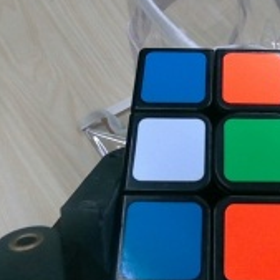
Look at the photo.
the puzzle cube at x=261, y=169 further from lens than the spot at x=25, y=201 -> no
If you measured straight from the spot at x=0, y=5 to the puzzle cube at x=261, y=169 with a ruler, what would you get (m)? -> About 0.473 m.
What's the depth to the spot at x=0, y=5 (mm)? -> Around 474 mm.
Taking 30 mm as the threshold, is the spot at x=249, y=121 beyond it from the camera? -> yes
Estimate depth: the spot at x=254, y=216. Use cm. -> Estimated at 6.9 cm.
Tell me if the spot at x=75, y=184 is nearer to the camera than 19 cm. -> no
